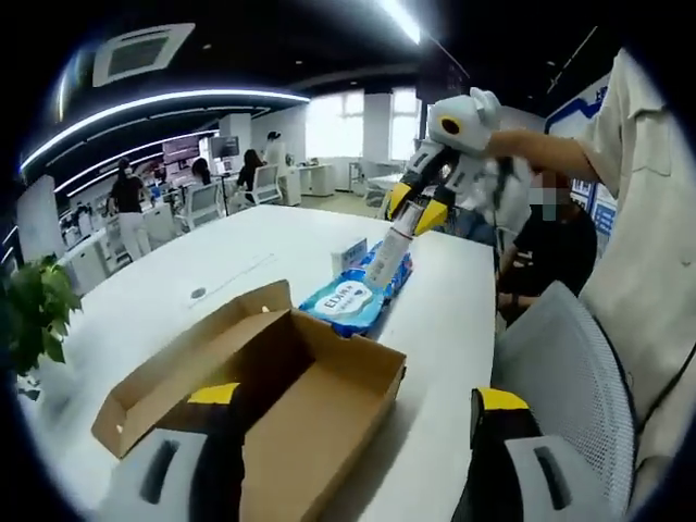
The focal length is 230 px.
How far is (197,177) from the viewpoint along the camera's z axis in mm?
1780

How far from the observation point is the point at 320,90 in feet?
12.454

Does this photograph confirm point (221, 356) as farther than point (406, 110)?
No

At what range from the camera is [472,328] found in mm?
374

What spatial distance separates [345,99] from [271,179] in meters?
2.882

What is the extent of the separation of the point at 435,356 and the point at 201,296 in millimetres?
495

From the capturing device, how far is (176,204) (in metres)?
2.081

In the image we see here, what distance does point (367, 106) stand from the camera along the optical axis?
12.203ft

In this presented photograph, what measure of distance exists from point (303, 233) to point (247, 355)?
58.7cm

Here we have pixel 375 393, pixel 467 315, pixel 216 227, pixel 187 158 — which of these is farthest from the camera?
pixel 187 158

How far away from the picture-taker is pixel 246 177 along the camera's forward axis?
8.255 ft

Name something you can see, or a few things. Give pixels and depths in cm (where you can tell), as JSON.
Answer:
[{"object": "clear plastic bottle", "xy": [388, 248]}, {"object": "blue soft tissue packs", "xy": [350, 301], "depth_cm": 37.0}]

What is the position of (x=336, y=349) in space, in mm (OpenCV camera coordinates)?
(-27, 80, 266)

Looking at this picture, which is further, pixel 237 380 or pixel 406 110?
pixel 406 110

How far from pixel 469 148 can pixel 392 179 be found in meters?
2.173

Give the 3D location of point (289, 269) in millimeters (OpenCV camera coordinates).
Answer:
(-169, -33, 542)

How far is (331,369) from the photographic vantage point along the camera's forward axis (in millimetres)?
294

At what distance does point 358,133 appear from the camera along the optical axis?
13.325 feet
